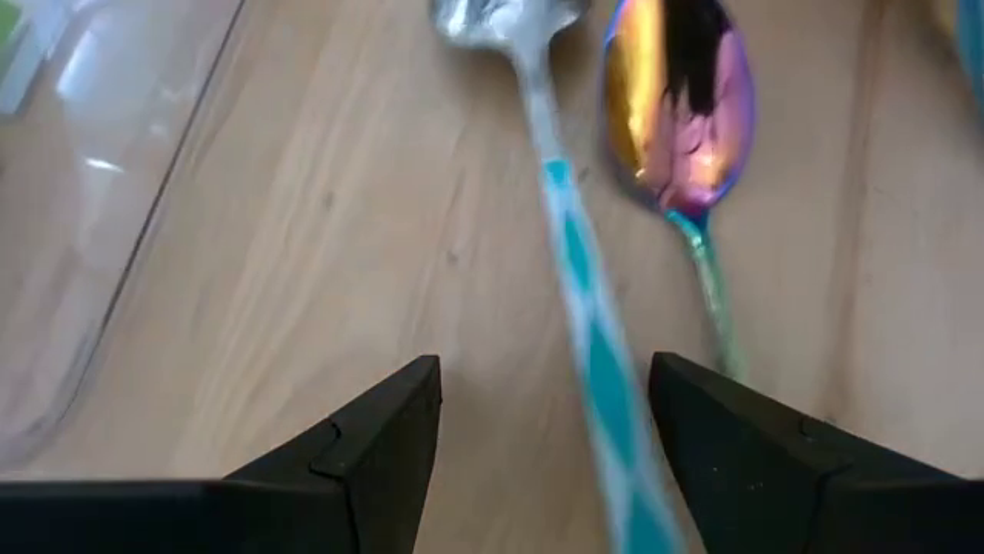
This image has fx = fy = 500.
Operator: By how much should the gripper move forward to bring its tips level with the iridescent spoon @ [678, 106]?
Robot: 2.4 centimetres
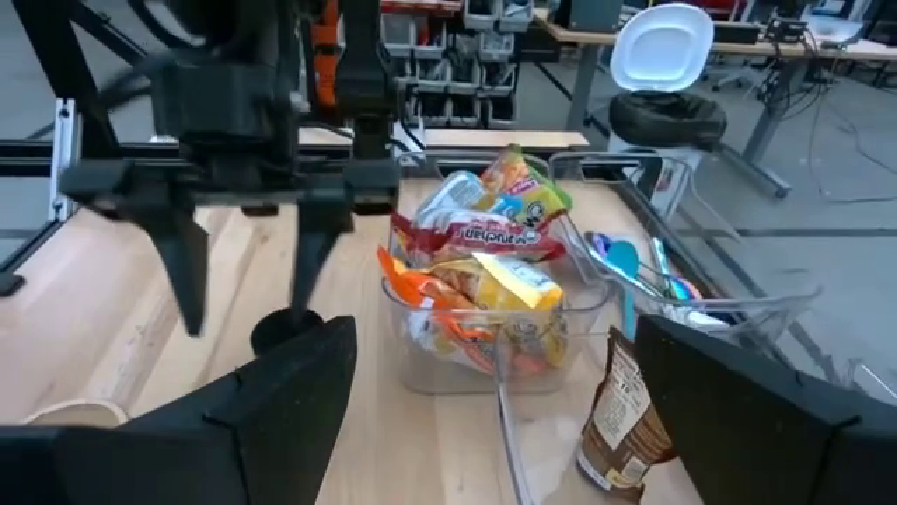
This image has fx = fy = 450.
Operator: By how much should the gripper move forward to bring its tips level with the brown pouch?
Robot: 13.2 centimetres
